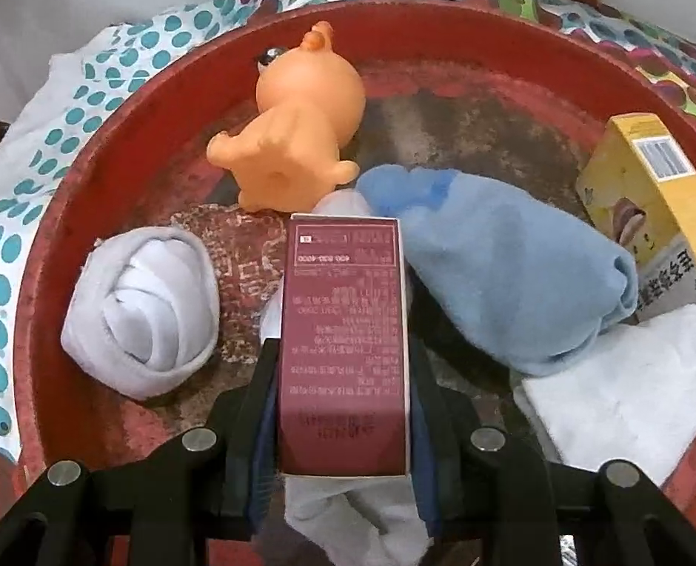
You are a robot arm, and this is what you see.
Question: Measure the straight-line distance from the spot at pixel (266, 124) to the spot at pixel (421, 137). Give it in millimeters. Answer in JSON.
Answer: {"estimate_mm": 90}

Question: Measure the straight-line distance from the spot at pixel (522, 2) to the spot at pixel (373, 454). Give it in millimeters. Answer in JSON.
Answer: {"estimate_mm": 301}

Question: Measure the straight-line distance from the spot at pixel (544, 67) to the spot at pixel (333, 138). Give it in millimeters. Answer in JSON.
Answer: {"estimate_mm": 147}

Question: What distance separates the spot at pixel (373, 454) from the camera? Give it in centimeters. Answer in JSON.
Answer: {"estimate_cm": 9.0}

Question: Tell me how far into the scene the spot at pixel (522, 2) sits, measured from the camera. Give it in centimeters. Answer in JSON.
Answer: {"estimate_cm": 25.3}

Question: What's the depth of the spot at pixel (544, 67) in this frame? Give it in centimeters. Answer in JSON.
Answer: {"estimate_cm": 22.3}

